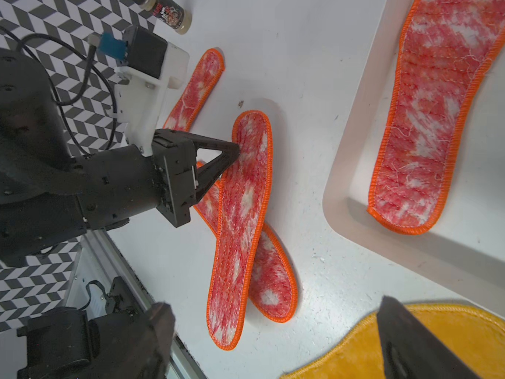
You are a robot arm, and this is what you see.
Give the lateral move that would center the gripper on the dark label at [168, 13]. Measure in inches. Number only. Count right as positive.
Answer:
-5.8
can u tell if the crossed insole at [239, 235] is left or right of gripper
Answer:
left
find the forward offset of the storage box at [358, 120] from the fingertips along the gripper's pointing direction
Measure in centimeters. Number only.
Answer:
15.4
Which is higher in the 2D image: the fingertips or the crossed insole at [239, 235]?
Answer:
the crossed insole at [239, 235]
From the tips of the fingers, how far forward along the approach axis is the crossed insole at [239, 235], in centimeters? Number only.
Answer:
15.3
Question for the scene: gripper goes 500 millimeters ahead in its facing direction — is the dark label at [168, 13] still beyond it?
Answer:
no
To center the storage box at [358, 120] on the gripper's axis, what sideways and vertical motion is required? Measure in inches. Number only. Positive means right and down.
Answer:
[3.5, -1.0]
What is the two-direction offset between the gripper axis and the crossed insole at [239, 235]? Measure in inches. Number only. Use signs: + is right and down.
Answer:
[-0.8, 3.9]
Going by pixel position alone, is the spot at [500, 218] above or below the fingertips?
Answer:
above
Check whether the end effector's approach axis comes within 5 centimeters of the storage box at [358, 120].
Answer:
no
